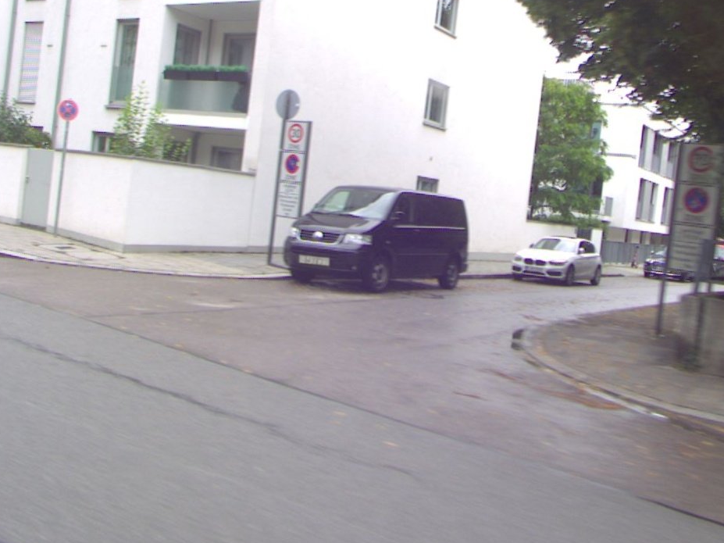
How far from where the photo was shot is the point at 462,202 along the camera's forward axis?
25894 millimetres

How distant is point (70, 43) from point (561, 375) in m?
17.7

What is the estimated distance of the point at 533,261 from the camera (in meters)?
22.6

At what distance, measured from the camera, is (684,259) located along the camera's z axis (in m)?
11.5

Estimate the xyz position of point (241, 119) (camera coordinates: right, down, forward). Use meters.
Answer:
(-2.76, -3.37, 17.71)

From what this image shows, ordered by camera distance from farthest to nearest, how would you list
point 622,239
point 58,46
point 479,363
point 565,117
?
point 622,239
point 565,117
point 58,46
point 479,363

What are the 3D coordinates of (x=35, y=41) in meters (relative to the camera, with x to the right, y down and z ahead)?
(-9.34, -6.34, 22.05)

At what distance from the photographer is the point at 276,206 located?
712 inches

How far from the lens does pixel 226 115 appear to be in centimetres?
1798

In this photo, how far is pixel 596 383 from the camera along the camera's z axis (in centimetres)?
828

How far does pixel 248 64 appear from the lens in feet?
71.3

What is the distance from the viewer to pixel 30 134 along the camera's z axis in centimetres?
2033

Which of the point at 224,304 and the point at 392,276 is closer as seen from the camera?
the point at 224,304

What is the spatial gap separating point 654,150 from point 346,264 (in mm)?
37277

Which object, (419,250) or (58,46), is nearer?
(419,250)

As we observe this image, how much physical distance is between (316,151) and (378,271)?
6126 mm

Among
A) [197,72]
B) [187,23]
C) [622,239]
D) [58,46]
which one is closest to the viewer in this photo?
[197,72]

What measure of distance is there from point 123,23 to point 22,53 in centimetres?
417

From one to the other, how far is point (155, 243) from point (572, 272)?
12.5 m

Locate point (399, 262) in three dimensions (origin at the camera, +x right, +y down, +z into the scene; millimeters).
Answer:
(705, -177, 14410)

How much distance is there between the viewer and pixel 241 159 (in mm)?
19870

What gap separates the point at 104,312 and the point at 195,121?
418 inches
